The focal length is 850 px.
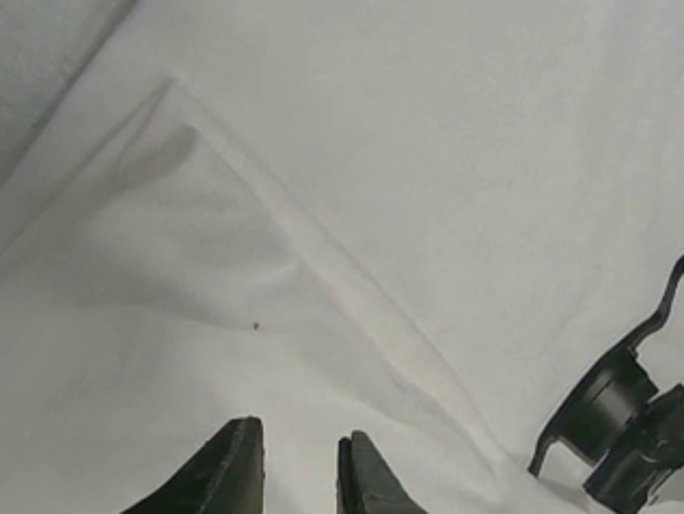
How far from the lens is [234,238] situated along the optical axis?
193 millimetres

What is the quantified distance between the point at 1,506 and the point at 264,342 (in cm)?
7.3

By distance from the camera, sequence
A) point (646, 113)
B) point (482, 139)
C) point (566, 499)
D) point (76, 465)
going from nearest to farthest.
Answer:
point (76, 465) < point (482, 139) < point (646, 113) < point (566, 499)

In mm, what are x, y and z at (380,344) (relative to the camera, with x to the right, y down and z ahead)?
(11, 24, 232)

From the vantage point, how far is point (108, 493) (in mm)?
204

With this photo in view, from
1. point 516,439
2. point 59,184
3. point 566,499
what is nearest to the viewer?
point 59,184

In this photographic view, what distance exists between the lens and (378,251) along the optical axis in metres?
0.220

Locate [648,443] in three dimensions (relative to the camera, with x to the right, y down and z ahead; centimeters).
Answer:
(12.1, 7.4, 33.1)

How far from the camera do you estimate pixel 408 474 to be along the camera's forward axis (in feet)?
0.849

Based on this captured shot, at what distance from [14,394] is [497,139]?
0.134m

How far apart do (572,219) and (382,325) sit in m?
0.068

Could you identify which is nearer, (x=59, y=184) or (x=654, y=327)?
(x=59, y=184)

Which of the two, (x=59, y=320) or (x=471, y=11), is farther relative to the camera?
(x=471, y=11)

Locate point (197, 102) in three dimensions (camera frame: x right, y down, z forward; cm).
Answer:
(-3.0, -3.1, 17.7)

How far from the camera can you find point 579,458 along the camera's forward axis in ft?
1.016

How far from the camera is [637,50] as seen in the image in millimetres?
237

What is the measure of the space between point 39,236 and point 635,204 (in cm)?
17.8

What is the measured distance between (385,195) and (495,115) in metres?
0.036

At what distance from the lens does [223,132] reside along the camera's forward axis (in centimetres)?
18.4

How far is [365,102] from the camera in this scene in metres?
0.199

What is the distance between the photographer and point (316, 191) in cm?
20.2

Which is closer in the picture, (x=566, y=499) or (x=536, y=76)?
(x=536, y=76)
